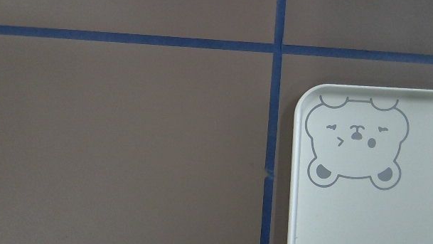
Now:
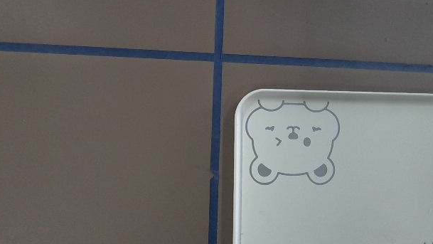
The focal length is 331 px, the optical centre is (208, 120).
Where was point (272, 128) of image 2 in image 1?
[334, 127]
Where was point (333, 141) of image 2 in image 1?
[401, 143]
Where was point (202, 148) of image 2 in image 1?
[258, 145]
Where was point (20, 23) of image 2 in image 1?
[73, 8]
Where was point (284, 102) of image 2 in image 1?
[348, 99]
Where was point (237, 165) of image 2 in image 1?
[295, 165]
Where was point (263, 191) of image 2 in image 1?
[321, 193]
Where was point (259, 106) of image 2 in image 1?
[320, 102]
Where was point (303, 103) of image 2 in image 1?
[370, 101]
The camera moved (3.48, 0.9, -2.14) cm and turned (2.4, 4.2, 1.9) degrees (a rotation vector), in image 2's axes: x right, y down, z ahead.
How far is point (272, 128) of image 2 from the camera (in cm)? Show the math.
In image 1: (334, 127)
Lens distortion: small
With the camera's turn undone = (334, 127) rotated by (-2.4, -4.2, -1.9) degrees = (307, 137)
Parallax in x = 307 - 272 = 35 px
Pixels from centre = 307 - 208 = 99 px
Depth = (focal length × move right - pixels from centre × move ahead) / parallax = (331 × 3.48 - 99 × (-2.14)) / 35 = (1151.88 - (-211.86)) / 35 = 1363.74 / 35 = 39.0 cm
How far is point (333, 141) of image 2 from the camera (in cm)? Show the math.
In image 1: (401, 143)
Lens distortion: small
With the camera's turn undone = (401, 143) rotated by (-2.4, -4.2, -1.9) degrees = (371, 150)
Parallax in x = 371 - 333 = 38 px
Pixels from centre = 371 - 208 = 163 px
Depth = (focal length × move right - pixels from centre × move ahead) / parallax = (331 × 3.48 - 163 × (-2.14)) / 38 = (1151.88 - (-348.82)) / 38 = 1500.7 / 38 = 39.5 cm
